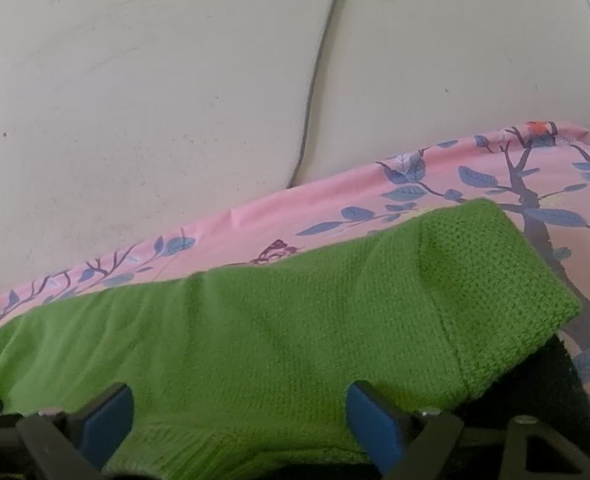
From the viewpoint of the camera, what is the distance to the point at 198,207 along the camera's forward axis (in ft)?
1.608

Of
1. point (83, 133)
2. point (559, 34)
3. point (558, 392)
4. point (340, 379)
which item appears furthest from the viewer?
point (83, 133)

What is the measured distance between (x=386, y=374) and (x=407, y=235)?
7.2 centimetres

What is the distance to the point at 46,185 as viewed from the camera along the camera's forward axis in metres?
0.492

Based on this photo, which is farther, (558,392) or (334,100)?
(334,100)

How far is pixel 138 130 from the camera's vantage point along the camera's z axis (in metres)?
0.460

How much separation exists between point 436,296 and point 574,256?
0.410 ft

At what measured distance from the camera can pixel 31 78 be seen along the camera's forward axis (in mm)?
439

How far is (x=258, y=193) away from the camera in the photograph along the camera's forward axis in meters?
0.479

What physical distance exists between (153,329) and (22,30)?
1.469 feet

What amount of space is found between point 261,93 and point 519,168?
26.4 centimetres

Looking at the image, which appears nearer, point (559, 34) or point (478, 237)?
point (478, 237)

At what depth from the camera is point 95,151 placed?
0.472 meters

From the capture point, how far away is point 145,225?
503mm

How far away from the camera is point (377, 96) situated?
0.428 m

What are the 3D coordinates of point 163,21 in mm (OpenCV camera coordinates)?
(-131, -233, 412)

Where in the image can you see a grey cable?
[316,66]

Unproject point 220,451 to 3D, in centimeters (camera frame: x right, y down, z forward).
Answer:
(-2.3, 6.5, 12.5)
